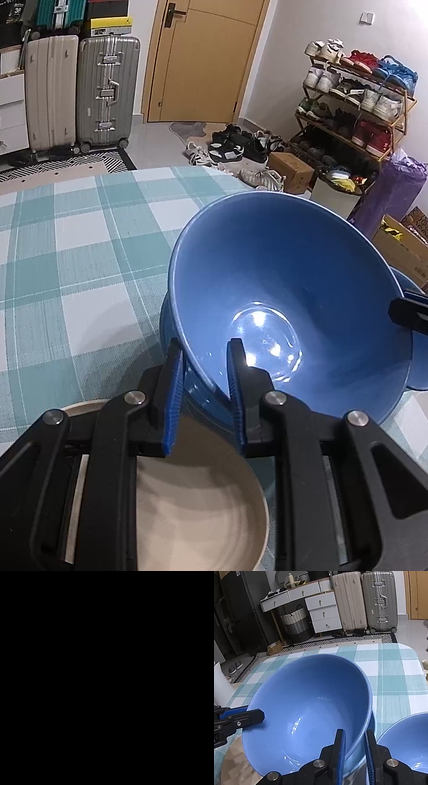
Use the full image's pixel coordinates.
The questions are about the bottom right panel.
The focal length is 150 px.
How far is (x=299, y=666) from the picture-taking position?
0.783 feet

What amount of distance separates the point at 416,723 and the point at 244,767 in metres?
0.392

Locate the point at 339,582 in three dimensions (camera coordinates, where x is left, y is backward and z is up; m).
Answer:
(-0.161, -1.609, 1.184)

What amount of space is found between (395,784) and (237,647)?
336.3 centimetres

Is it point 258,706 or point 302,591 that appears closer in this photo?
point 258,706

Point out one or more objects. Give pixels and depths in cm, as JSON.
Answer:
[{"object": "large blue bowl", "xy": [307, 703], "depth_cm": 24.1}]

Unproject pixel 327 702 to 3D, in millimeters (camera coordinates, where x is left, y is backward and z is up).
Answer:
(-9, -232, -38)

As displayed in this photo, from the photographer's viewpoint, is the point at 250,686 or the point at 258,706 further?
the point at 250,686

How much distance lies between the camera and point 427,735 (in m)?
0.186

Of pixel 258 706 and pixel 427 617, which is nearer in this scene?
pixel 258 706

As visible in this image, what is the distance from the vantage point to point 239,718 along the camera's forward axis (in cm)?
17.2

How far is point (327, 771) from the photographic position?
72 mm

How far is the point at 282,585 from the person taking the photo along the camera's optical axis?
88.38 inches

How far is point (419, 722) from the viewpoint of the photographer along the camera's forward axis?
0.188m

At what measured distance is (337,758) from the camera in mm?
79

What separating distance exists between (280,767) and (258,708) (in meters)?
0.095

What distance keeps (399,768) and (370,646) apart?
571 mm

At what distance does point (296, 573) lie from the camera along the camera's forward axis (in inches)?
79.26
